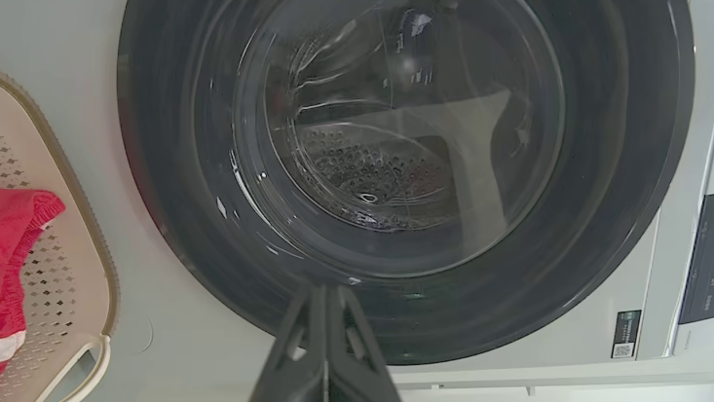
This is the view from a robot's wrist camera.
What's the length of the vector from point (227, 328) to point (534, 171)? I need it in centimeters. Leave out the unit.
36.6
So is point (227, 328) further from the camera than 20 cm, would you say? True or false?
True
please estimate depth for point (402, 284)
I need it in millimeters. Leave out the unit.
454
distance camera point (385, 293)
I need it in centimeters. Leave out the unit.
45.3
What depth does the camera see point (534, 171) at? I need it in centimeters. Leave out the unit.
42.3
